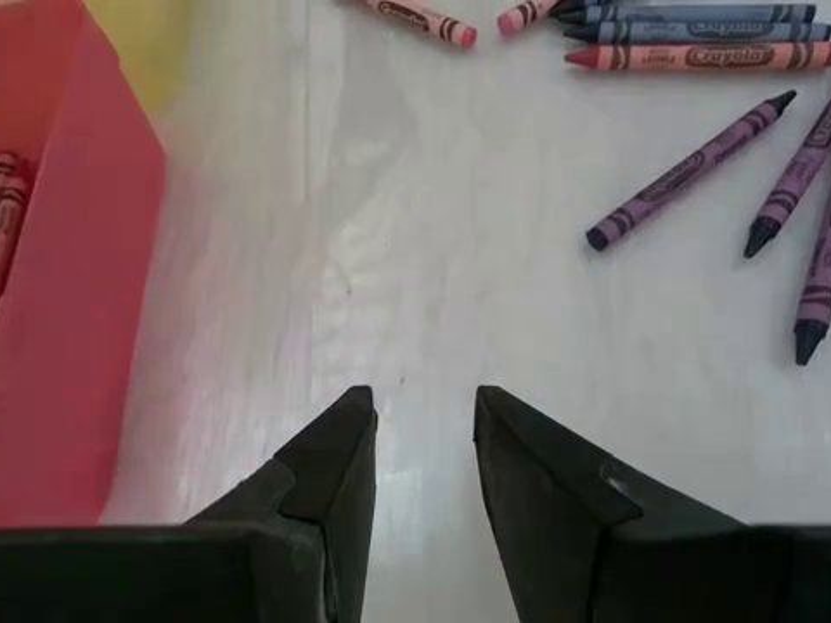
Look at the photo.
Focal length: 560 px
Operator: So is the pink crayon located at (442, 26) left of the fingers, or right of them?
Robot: right
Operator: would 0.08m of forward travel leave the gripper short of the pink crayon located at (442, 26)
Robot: yes
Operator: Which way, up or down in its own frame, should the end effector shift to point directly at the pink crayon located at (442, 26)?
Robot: up
